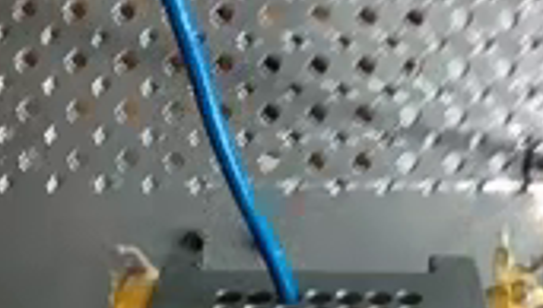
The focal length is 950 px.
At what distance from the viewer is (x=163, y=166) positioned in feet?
1.342

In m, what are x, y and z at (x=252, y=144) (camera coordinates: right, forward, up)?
(-0.008, 0.409, 0.004)

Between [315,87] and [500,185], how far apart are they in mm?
91

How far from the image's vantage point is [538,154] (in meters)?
0.412

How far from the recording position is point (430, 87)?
1.344 ft

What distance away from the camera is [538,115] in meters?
0.411

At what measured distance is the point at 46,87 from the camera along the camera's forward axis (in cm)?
40.8

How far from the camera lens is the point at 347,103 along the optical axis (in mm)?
409

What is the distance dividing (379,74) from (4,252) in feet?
0.580

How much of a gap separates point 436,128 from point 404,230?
0.151 feet

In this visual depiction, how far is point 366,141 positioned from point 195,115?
74mm

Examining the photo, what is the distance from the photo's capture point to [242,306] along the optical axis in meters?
0.116

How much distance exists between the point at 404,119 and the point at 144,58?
0.371ft

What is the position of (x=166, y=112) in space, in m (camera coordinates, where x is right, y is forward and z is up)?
(-0.044, 0.409, 0.017)

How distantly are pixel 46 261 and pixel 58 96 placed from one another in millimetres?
70

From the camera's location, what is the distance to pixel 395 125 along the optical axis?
410 mm

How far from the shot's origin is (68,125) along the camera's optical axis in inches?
16.01

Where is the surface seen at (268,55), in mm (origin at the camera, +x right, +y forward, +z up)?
(-1, 407, 41)
